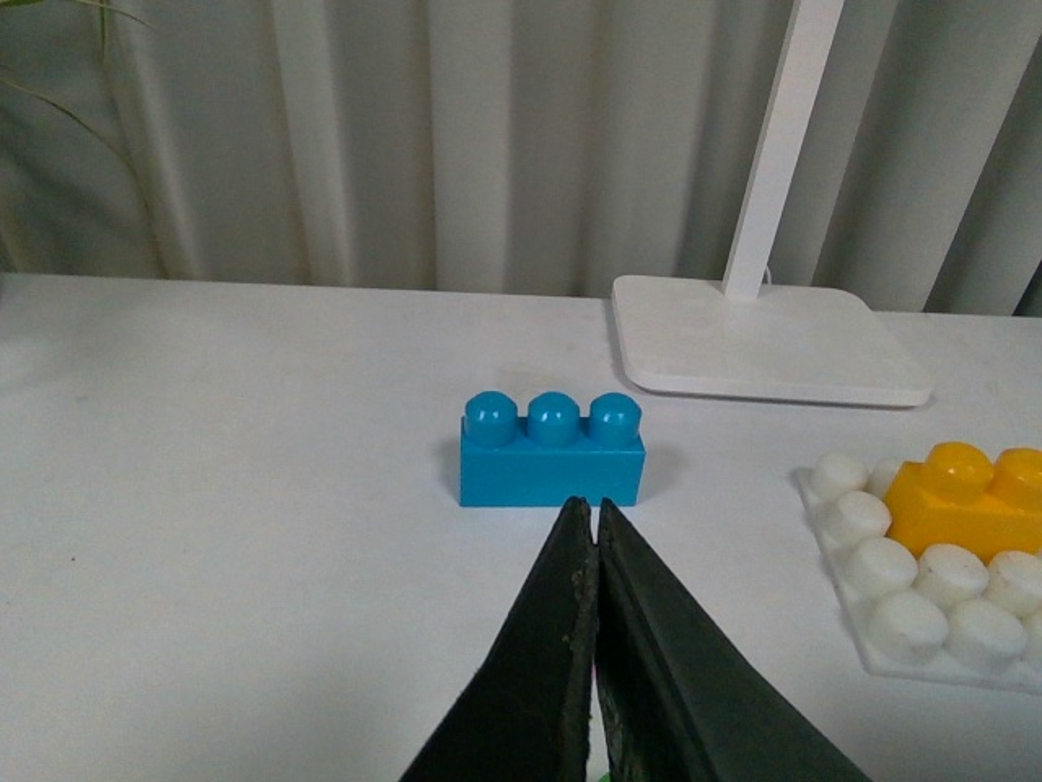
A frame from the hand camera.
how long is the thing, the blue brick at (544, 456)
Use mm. The length of the blue brick at (544, 456) is about 95 mm.
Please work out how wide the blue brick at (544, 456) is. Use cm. The estimated width of the blue brick at (544, 456) is 6.4 cm.
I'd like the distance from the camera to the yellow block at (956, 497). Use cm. Seen from the camera, the yellow block at (956, 497) lies at a depth of 30.2 cm.
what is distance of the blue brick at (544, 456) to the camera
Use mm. The estimated depth of the blue brick at (544, 456) from the camera is 336 mm.
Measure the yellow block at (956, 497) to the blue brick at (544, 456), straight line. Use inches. From the yellow block at (956, 497) to the blue brick at (544, 456) it is 7.7 in.
